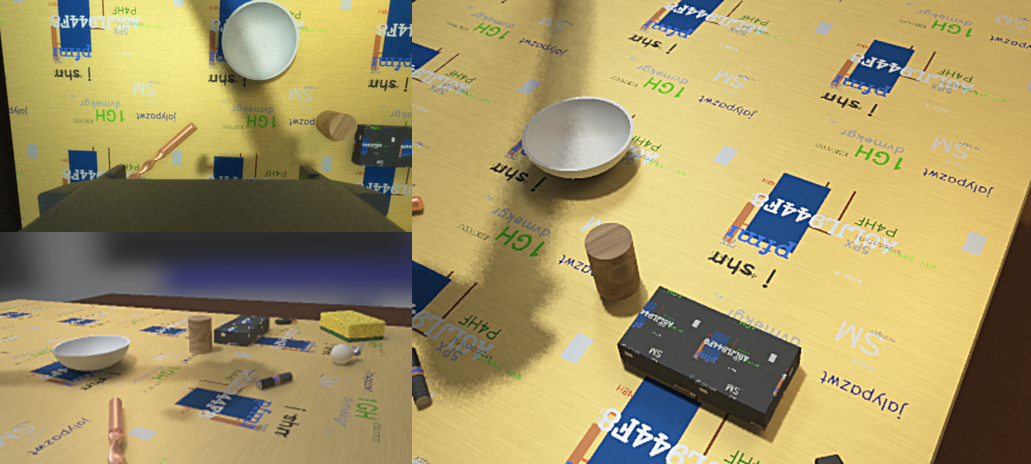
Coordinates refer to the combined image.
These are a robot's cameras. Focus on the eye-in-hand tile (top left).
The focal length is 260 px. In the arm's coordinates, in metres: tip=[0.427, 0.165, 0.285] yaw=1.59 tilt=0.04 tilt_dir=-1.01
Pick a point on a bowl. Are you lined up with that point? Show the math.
Bowl: pixel (260, 39)
Going straight down, the gripper lands at: (217, 125)
Error right in the picture ≈ 0.058 m
Error up in the picture ≈ 0.119 m
Picture right, in the arm's axes = (cos(yaw), sin(yaw)) = (cos(1.59), sin(1.59)) = (-0.019, 1.000)
Picture up, in the arm's axes = (-sin(yaw), cos(yaw)) = (-1.000, -0.019)
Move = error right · picture right + error up · picture up = 0.058 · (-0.019, 1.000) + 0.119 · (-1.000, -0.019) = (-0.120, 0.056) m
Goal = tip + move = (0.427, 0.165) + (-0.120, 0.056) = (0.307, 0.221) m
Length of the move = √((-0.120)² + 0.056²) = 0.132 m
Lined up (within 0.02 m)? 0.132 ≥ 0.02, so no
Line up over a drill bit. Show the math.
Drill bit: pixel (165, 149)
Going straight down, the gripper lands at: (217, 125)
Error right in the picture ≈ -0.075 m
Error up in the picture ≈ -0.034 m
Picture right, in the arm's axes = (cos(yaw), sin(yaw)) = (cos(1.59), sin(1.59)) = (-0.019, 1.000)
Picture up, in the arm's axes = (-sin(yaw), cos(yaw)) = (-1.000, -0.019)
Move = error right · picture right + error up · picture up = -0.075 · (-0.019, 1.000) + (-0.034) · (-1.000, -0.019) = (0.035, -0.074) m
Goal = tip + move = (0.427, 0.165) + (0.035, -0.074) = (0.462, 0.091) m
Length of the move = √(0.035² + (-0.074)²) = 0.082 m
Lined up already (within 0.02 m)? 0.082 ≥ 0.02, so no
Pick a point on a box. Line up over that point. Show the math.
Box: pixel (399, 146)
Going straight down, the gripper lands at: (217, 125)
Error right in the picture ≈ 0.248 m
Error up in the picture ≈ -0.025 m
Picture right, in the arm's axes = (cos(yaw), sin(yaw)) = (cos(1.59), sin(1.59)) = (-0.019, 1.000)
Picture up, in the arm's axes = (-sin(yaw), cos(yaw)) = (-1.000, -0.019)
Move = error right · picture right + error up · picture up = 0.248 · (-0.019, 1.000) + (-0.025) · (-1.000, -0.019) = (0.020, 0.248) m
Goal = tip + move = (0.427, 0.165) + (0.020, 0.248) = (0.447, 0.413) m
Length of the move = √(0.020² + 0.248²) = 0.249 m
Lined up already (within 0.02 m)? 0.249 ≥ 0.02, so no
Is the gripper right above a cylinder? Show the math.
Cylinder: pixel (336, 125)
Going straight down, the gripper lands at: (217, 125)
Error right in the picture ≈ 0.150 m
Error up in the picture ≈ 0.008 m
Picture right, in the arm's axes = (cos(yaw), sin(yaw)) = (cos(1.59), sin(1.59)) = (-0.019, 1.000)
Picture up, in the arm's axes = (-sin(yaw), cos(yaw)) = (-1.000, -0.019)
Move = error right · picture right + error up · picture up = 0.150 · (-0.019, 1.000) + 0.008 · (-1.000, -0.019) = (-0.011, 0.150) m
Goal = tip + move = (0.427, 0.165) + (-0.011, 0.150) = (0.416, 0.315) m
Length of the move = √((-0.011)² + 0.150²) = 0.150 m
Lined up (within 0.02 m)? 0.150 ≥ 0.02, so no
